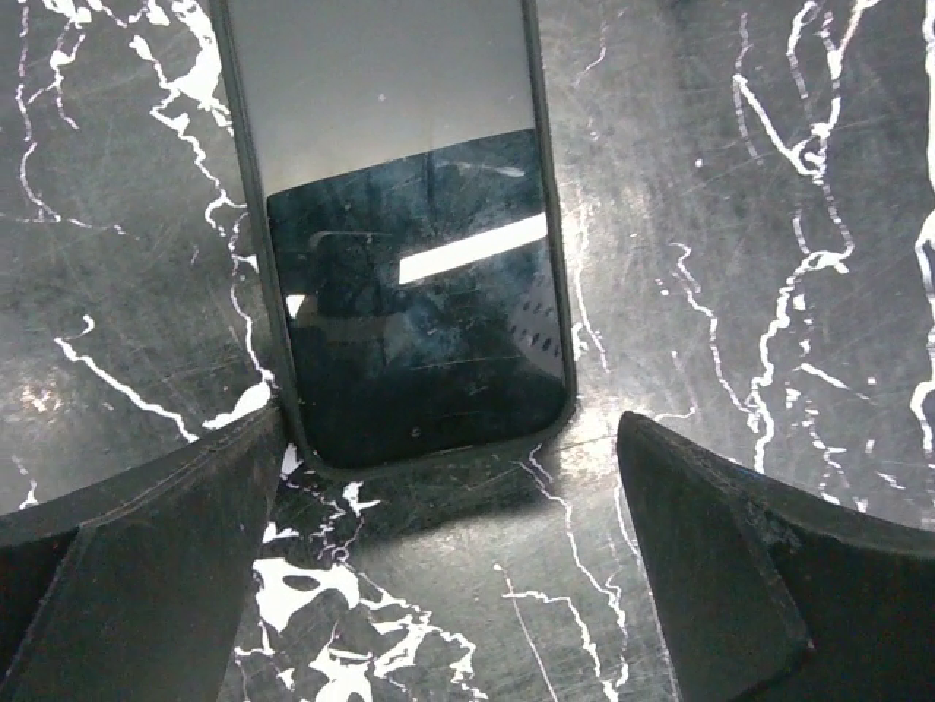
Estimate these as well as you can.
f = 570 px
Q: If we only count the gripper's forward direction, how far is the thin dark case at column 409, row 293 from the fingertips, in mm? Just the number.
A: 28
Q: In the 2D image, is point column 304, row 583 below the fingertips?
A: yes
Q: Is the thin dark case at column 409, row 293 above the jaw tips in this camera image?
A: yes
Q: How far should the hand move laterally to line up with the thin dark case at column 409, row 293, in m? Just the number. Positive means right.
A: -0.011
